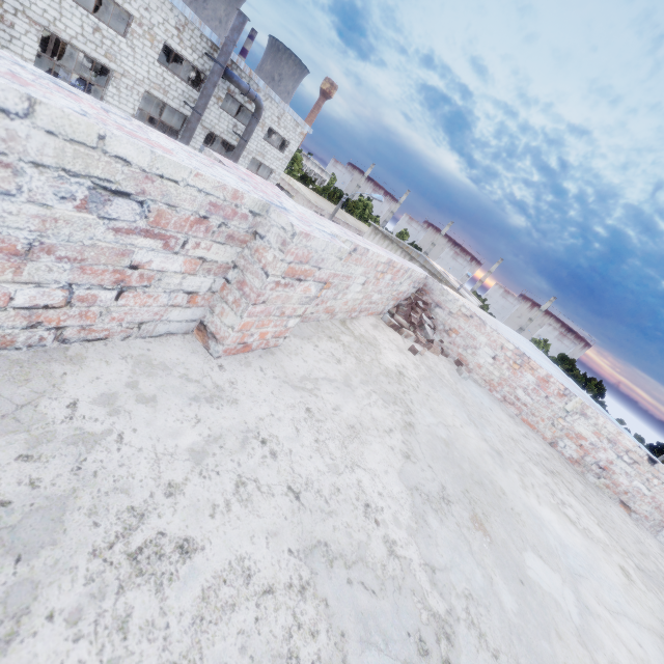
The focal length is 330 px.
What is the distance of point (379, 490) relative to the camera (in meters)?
1.72

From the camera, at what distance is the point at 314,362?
7.85 feet

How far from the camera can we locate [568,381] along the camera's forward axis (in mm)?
10094

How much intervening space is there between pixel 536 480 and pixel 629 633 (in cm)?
131

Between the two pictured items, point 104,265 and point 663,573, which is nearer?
point 104,265

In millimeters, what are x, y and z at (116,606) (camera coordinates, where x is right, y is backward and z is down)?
(-512, -789, 652)

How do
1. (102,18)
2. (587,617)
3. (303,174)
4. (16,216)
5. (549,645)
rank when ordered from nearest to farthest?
(16,216) < (549,645) < (587,617) < (102,18) < (303,174)

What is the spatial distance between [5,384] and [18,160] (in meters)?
0.67

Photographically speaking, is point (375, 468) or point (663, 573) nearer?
point (375, 468)

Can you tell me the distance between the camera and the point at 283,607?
1.01 meters

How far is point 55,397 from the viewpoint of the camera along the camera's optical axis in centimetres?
108

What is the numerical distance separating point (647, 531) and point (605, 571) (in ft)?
9.79

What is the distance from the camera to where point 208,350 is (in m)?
1.74

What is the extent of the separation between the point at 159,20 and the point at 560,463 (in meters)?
23.7

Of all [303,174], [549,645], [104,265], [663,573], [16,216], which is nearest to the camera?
[16,216]

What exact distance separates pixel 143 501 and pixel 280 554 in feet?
1.58

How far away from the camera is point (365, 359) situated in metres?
3.06

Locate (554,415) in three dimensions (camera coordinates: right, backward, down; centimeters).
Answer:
(332, -495, 125)

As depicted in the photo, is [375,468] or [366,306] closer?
[375,468]

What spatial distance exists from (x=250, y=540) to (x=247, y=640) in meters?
0.26

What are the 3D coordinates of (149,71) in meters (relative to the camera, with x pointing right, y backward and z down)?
(-9.55, -17.42, -13.69)

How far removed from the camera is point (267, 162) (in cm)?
2739

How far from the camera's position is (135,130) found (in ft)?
3.42
